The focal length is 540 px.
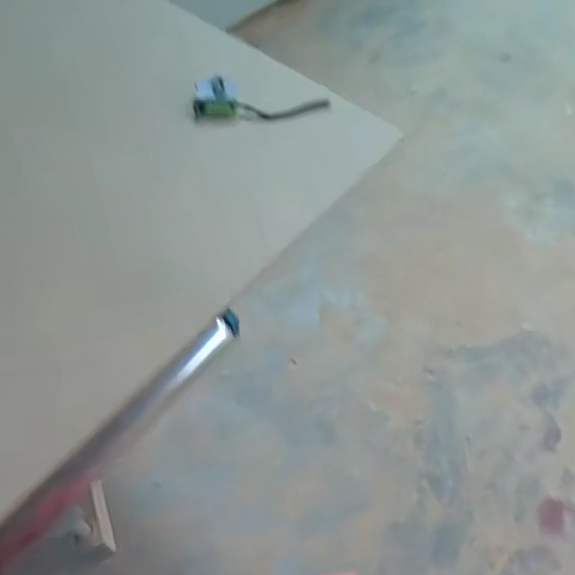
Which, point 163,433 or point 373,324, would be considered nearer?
point 163,433

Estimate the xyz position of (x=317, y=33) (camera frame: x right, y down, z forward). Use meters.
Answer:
(0.147, -1.263, 2.699)

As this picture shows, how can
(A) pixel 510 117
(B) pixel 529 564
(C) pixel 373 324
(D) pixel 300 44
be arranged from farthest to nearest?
(D) pixel 300 44
(A) pixel 510 117
(C) pixel 373 324
(B) pixel 529 564

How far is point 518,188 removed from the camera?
196.3cm

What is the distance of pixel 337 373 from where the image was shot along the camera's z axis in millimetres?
1490

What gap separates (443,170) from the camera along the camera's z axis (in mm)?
1962

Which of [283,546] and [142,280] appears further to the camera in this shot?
[283,546]

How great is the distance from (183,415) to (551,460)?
0.948 m

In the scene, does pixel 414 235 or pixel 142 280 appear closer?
pixel 142 280

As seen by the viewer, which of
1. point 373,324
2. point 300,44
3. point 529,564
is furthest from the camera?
point 300,44

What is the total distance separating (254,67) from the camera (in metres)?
0.863

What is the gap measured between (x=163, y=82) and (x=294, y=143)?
218mm

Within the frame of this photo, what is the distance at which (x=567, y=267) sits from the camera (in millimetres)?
1768

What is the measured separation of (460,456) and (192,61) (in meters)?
1.118

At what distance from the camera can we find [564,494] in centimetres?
135.9

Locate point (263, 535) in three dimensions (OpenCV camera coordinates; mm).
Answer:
(-59, 610, 1333)

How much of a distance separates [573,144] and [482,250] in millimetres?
882

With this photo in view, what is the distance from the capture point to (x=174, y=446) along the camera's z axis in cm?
136.9

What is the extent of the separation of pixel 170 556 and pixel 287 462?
0.354 metres

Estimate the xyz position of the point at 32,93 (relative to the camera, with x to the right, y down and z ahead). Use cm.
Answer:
(-41.0, -31.2, 87.3)

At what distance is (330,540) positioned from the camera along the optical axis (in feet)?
4.262

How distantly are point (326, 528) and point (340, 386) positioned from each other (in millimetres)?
355

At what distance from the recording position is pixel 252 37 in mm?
2718
